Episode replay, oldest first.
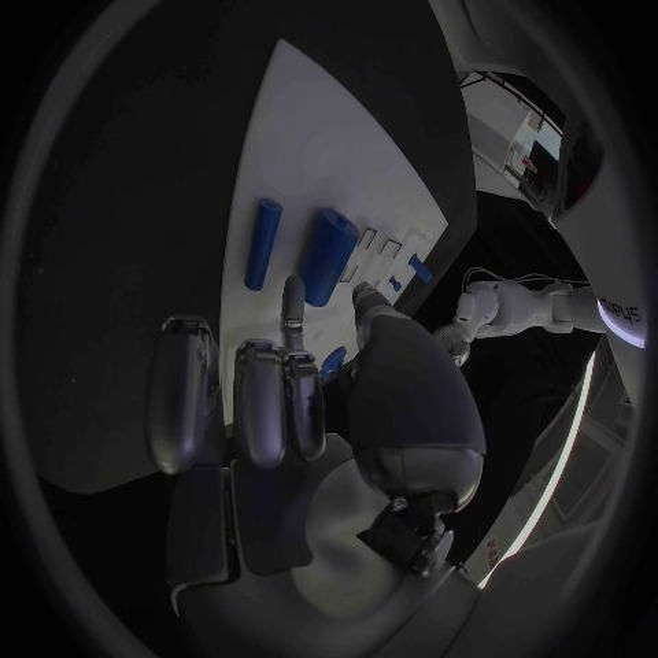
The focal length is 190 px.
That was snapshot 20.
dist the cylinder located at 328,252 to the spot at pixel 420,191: 5.8 inches
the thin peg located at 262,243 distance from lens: 4.2 inches
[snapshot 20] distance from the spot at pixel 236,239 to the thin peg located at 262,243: 0.7 inches
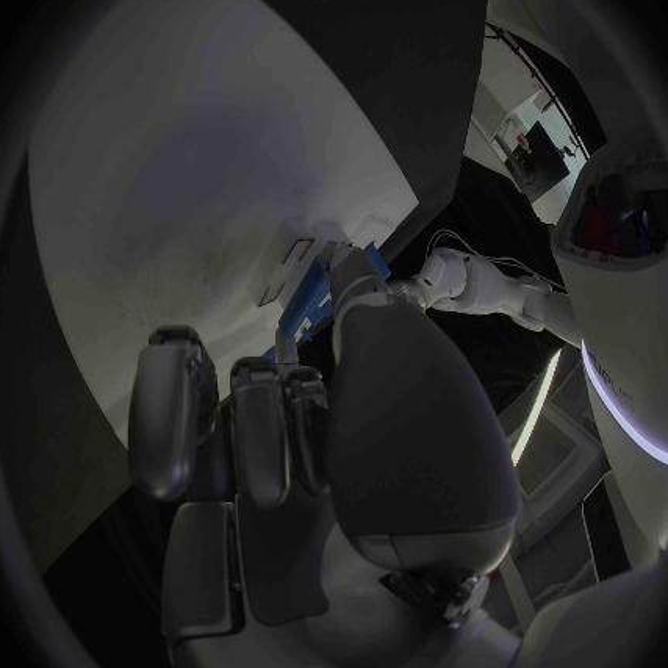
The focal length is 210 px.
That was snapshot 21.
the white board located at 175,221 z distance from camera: 2.4 inches
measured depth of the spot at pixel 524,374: 39.4 inches
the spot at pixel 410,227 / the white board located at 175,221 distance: 18.3 inches
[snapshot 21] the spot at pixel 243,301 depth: 5.8 inches
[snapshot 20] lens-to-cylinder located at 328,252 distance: 5.0 inches
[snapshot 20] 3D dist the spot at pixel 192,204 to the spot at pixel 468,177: 15.0 inches
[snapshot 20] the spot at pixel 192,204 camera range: 3.0 inches
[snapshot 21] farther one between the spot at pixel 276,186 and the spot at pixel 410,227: the spot at pixel 410,227
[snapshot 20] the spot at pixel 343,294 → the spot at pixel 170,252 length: 7.4 inches
